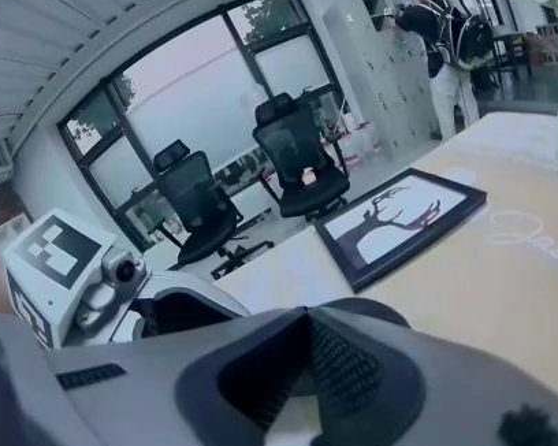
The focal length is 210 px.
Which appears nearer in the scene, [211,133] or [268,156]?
[268,156]

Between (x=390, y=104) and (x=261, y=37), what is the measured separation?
1.74 m

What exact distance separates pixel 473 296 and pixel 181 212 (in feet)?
6.28

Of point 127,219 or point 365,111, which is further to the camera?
point 127,219

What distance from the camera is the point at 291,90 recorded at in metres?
2.27

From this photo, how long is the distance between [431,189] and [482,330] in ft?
0.66

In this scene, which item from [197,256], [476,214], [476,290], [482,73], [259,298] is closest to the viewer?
[476,290]

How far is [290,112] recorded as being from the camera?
1474 mm

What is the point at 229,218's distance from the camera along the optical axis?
1.59m

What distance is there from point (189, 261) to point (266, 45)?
249.2 centimetres

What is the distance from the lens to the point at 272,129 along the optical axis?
1.54 metres

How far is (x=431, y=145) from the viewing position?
1843 mm

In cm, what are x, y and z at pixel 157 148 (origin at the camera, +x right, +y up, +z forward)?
(-153.1, 89.2, 235.2)

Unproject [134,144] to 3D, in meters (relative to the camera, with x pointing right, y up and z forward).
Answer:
(-1.828, 0.932, 2.267)

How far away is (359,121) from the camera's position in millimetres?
2246

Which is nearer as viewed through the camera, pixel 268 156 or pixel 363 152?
pixel 268 156

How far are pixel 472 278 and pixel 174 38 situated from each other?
3.17 metres

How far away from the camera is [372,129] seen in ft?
6.83

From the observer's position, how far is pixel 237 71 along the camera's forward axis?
6.913 ft

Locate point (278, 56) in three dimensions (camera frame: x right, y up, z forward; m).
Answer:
(-0.073, 2.007, 2.075)

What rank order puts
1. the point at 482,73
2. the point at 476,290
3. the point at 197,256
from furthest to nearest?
the point at 482,73 > the point at 197,256 > the point at 476,290

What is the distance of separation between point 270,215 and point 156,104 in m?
1.95

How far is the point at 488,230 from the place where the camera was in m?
0.15
